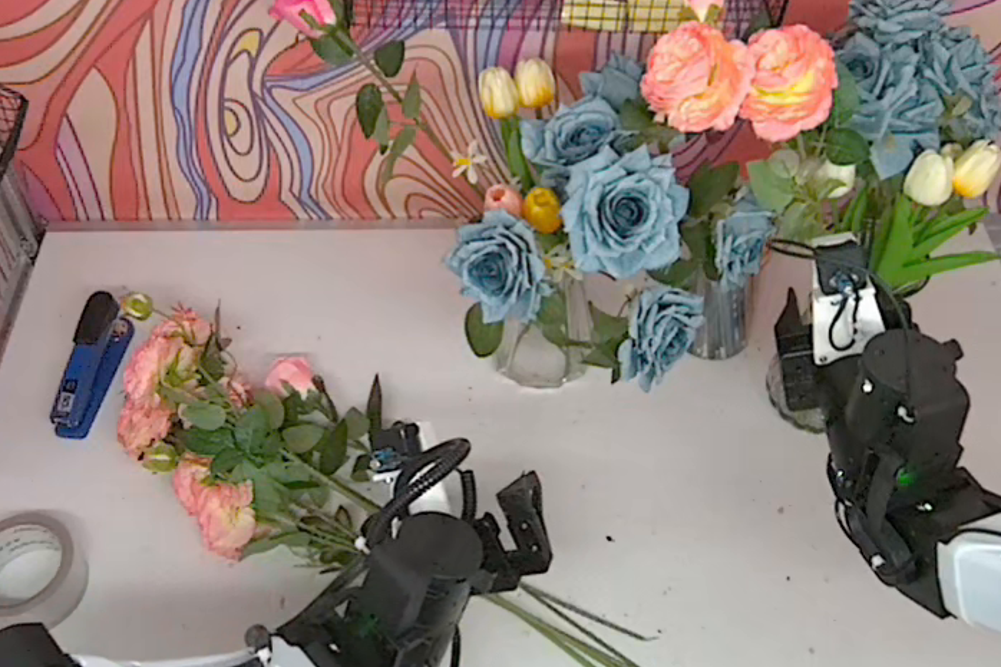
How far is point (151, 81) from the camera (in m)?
1.116
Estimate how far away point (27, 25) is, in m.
1.059
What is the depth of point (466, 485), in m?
0.734
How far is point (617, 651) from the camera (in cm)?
90.5
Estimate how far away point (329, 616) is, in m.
0.701
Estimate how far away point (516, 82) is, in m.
0.928
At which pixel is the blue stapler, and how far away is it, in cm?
(102, 334), 108.2 cm
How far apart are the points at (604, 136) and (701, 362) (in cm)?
38.1
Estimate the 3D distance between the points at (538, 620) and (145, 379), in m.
0.411
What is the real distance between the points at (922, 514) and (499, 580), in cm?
29.8
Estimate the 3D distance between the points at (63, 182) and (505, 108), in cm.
58.7
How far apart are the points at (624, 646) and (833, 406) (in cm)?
30.1
